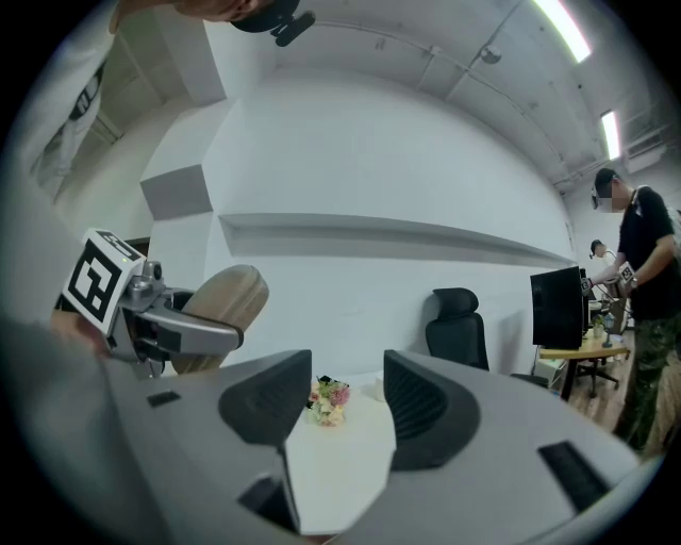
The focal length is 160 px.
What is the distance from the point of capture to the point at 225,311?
5.58 inches

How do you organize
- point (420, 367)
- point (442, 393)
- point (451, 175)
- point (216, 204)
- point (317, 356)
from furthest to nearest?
point (451, 175)
point (317, 356)
point (216, 204)
point (420, 367)
point (442, 393)

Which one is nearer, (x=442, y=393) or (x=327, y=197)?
(x=442, y=393)

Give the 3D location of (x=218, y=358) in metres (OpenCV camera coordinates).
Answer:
(-0.135, 0.095, 0.133)

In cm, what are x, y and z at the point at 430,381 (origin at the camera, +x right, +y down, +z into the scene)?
(4.0, 5.2, 6.0)

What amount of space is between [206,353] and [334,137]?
0.99m

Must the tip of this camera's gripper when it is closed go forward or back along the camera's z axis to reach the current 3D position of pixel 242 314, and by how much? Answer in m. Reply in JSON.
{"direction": "forward", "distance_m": 0.045}

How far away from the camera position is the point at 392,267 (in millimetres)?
842

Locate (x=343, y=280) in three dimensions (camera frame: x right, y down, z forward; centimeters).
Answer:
(-0.8, 5.6, 78.6)

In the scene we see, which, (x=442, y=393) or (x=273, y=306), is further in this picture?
(x=273, y=306)

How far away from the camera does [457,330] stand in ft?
2.43

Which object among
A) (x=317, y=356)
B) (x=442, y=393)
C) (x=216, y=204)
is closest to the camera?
(x=442, y=393)

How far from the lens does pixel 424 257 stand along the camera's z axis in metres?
0.89

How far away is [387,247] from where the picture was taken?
853 millimetres

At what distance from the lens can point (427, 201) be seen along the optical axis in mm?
752

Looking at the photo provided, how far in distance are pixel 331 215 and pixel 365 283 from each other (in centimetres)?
37.0

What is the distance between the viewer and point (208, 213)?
0.54 metres

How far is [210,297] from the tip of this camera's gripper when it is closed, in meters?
0.15

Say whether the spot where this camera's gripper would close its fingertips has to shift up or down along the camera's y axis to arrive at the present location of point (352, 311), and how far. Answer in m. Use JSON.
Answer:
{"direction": "down", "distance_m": 0.154}

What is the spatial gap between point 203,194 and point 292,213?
1.259ft

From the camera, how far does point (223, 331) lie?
13.2 centimetres

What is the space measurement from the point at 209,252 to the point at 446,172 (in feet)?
4.38

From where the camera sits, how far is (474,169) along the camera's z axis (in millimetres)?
905

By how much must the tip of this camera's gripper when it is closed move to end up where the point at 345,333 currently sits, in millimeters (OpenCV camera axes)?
(9, 261, 642)

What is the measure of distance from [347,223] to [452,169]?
32.81 inches

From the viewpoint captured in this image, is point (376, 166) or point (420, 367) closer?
point (420, 367)

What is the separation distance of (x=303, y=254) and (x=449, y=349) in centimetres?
88.1
